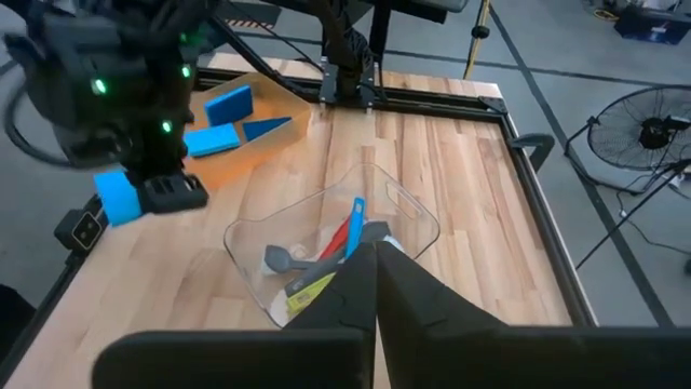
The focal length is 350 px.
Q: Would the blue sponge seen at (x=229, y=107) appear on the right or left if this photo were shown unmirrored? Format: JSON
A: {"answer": "left"}
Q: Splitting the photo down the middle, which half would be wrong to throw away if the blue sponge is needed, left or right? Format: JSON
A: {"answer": "left"}
